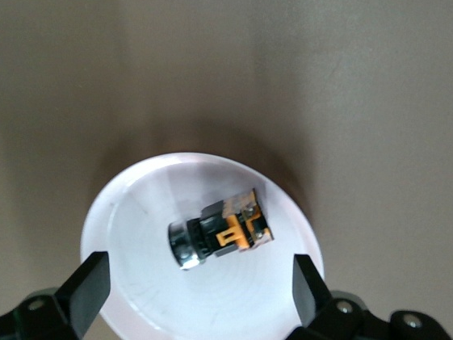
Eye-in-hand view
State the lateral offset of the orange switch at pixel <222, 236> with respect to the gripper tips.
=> Right by 1.0 cm.
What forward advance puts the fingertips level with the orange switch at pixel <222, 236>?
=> About 3.8 cm.
